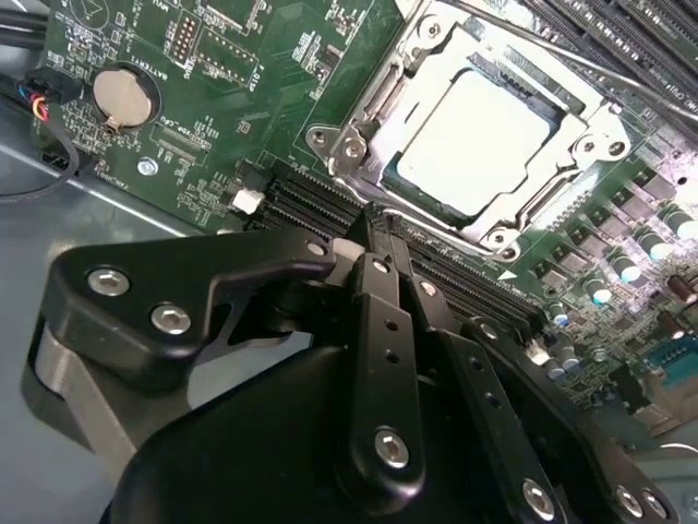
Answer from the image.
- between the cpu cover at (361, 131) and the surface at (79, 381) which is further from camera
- The cpu cover at (361, 131)
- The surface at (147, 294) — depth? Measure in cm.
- 7.1 centimeters
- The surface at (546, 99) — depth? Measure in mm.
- 144 millimeters
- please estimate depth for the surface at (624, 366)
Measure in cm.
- 22.1 centimeters
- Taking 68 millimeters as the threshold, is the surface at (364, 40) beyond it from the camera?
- Yep
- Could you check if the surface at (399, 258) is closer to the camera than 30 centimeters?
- Yep
